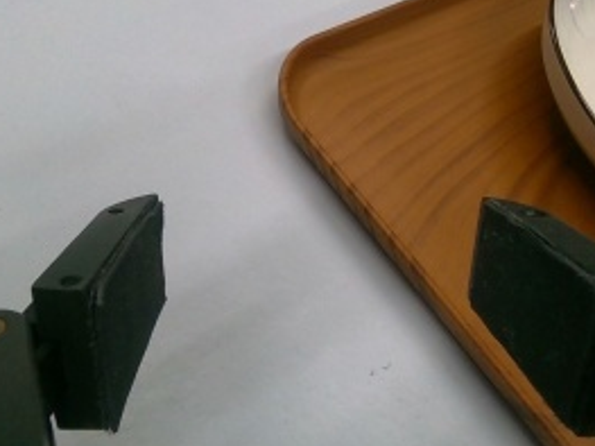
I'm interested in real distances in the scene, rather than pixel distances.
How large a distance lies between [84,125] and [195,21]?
7.0 centimetres

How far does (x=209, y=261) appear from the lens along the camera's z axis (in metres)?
0.158

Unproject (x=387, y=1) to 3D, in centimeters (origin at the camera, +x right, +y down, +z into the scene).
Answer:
(4.3, -10.7, 23.9)

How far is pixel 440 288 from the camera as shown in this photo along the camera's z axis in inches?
6.32

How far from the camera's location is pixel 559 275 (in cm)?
8.0

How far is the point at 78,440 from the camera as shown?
126 mm

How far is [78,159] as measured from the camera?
16.5 centimetres

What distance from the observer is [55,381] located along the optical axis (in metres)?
0.069

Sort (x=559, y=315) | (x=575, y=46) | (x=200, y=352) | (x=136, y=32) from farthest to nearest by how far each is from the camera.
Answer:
(x=575, y=46) > (x=136, y=32) > (x=200, y=352) > (x=559, y=315)

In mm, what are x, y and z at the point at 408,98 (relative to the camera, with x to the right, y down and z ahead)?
(46, -52, 206)

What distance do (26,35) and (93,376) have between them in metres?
0.168

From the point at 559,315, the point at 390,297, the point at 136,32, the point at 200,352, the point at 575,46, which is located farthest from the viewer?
the point at 575,46

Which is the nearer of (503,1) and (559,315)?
(559,315)

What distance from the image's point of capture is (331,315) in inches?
6.21

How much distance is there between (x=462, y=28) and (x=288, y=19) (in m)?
0.083

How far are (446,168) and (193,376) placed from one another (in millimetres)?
122

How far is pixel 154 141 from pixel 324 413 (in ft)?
0.354

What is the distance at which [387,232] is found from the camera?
16.6 cm

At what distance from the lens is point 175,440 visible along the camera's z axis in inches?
5.16

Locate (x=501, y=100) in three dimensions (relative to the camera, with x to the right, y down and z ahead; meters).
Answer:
(0.088, -0.053, 0.218)

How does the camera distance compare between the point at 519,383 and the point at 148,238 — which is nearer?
the point at 148,238

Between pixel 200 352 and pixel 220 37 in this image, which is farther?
pixel 220 37

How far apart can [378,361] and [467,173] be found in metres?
0.084
